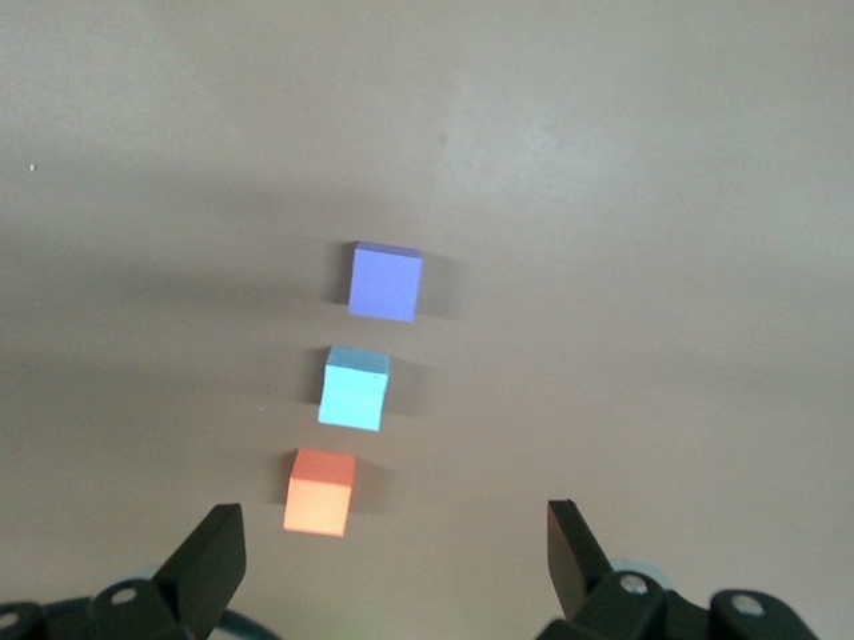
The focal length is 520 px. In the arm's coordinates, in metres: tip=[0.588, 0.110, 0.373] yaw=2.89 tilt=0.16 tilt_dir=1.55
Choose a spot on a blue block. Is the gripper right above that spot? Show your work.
Blue block: pixel (356, 374)
Where the gripper would land: (401, 294)
Gap right in the picture ≈ -0.043 m
Gap up in the picture ≈ -0.076 m
Picture right, in the arm's axes = (cos(yaw), sin(yaw)) = (cos(2.89), sin(2.89)) = (-0.969, 0.249)
Picture up, in the arm's axes = (-sin(yaw), cos(yaw)) = (-0.249, -0.969)
Move = gap right × picture right + gap up × picture up = -0.043 × (-0.969, 0.249) + (-0.076) × (-0.249, -0.969) = (0.061, 0.063) m
Goal = tip + move = (0.588, 0.110) + (0.061, 0.063) = (0.649, 0.173) m
Length of the move = √(0.061² + 0.063²) = 0.088 m
Lined up (within 0.02 m)? 0.088 ≥ 0.02, so no
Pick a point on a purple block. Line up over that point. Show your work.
Purple block: pixel (387, 272)
Where the gripper would land: (401, 294)
Gap right in the picture ≈ -0.011 m
Gap up in the picture ≈ 0.020 m
Picture right, in the arm's axes = (cos(yaw), sin(yaw)) = (cos(2.89), sin(2.89)) = (-0.969, 0.249)
Picture up, in the arm's axes = (-sin(yaw), cos(yaw)) = (-0.249, -0.969)
Move = gap right × picture right + gap up × picture up = -0.011 × (-0.969, 0.249) + 0.020 × (-0.249, -0.969) = (0.006, -0.022) m
Goal = tip + move = (0.588, 0.110) + (0.006, -0.022) = (0.594, 0.088) m
Length of the move = √(0.006² + (-0.022)²) = 0.023 m
Lined up before moving (within 0.02 m)? 0.023 ≥ 0.02, so no
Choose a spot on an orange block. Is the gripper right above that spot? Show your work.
Orange block: pixel (322, 476)
Where the gripper would land: (401, 294)
Gap right in the picture ≈ -0.085 m
Gap up in the picture ≈ -0.194 m
Picture right, in the arm's axes = (cos(yaw), sin(yaw)) = (cos(2.89), sin(2.89)) = (-0.969, 0.249)
Picture up, in the arm's axes = (-sin(yaw), cos(yaw)) = (-0.249, -0.969)
Move = gap right × picture right + gap up × picture up = -0.085 × (-0.969, 0.249) + (-0.194) × (-0.249, -0.969) = (0.131, 0.167) m
Goal = tip + move = (0.588, 0.110) + (0.131, 0.167) = (0.719, 0.277) m
Length of the move = √(0.131² + 0.167²) = 0.212 m
Lined up (within 0.02 m)? 0.212 ≥ 0.02, so no
